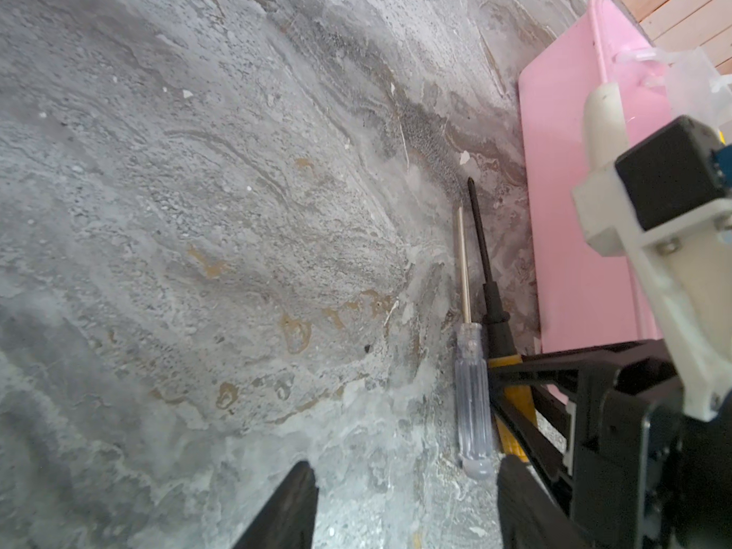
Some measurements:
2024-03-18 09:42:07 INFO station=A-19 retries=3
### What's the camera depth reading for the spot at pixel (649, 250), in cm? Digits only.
11.7

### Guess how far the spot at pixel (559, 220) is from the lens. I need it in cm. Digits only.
22.8

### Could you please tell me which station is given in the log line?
Station A-19

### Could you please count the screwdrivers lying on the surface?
There are two screwdrivers.

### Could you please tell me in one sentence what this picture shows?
It shows a robot gripper over a grey marbled surface, with some hand tools lying next to a pink container.

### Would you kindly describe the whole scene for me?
A grey, marble-patterned surface with brownish marks fills most of the view. On the right, tools with clear and yellow handles lie beside a pink container, partly hidden by black and white robot parts. Two dark gripper fingertips reach in from the bottom edge.

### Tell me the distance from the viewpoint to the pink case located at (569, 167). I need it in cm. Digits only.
22.4

